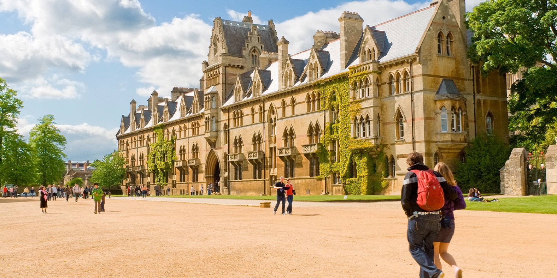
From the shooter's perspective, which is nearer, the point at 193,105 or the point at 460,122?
the point at 460,122

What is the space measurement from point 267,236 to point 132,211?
56.2 feet

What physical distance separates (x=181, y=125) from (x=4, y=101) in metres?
22.2

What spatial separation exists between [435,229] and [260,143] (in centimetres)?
5266

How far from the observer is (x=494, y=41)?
133 feet

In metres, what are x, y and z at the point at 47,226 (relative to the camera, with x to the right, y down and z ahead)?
(-8.77, 3.33, 22.26)

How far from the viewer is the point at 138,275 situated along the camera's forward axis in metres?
10.8

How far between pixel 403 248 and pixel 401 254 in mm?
1048

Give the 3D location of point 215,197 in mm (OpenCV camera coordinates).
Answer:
(-6223, 5703, 57487)

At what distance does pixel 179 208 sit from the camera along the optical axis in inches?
1354

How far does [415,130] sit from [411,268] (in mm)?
32568

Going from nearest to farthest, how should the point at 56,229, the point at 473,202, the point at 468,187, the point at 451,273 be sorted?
the point at 451,273, the point at 56,229, the point at 473,202, the point at 468,187

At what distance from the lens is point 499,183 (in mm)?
42526

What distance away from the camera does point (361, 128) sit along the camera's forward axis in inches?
1856

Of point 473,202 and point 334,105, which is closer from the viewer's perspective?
point 473,202

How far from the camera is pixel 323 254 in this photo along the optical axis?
12866mm

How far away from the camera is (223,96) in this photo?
6889 cm

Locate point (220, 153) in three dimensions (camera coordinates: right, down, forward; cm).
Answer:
(-683, 176, 6883)

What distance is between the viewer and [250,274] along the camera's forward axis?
10.7 meters

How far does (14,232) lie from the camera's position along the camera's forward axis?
66.6 feet

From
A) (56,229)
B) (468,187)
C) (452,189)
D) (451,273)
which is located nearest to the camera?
(452,189)

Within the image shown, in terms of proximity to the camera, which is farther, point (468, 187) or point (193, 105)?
point (193, 105)

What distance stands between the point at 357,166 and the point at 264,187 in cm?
1492
